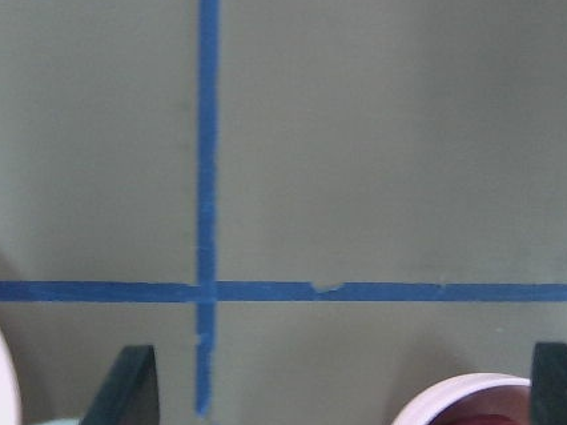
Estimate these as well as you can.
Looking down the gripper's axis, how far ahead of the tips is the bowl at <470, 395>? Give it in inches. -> Around 5.7 inches.
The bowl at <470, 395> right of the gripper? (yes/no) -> Yes.
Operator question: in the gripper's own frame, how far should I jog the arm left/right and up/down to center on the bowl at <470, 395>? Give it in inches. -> Right: 2.9 inches, down: 3.4 inches.
